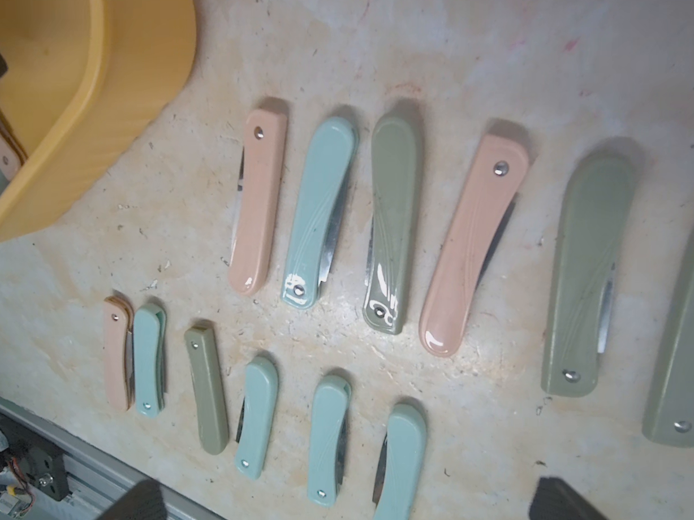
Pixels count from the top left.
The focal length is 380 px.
The camera's distance to pixel (493, 325) comes out to 186 millimetres.
Pixel (576, 32) appears at a camera distance of 143 millimetres.
Seen from the camera, pixel (76, 173) lies at a depth of 214 millimetres.
The range from the camera to pixel (346, 46) is 175 millimetres.
The distance of pixel (484, 236) from pixel (76, 173) is about 219 millimetres.
Between pixel (682, 365) and pixel (34, 238), the one closer to the camera is pixel (682, 365).
The actual distance between pixel (576, 32) and pixel (34, 238) is close to 376 millimetres.
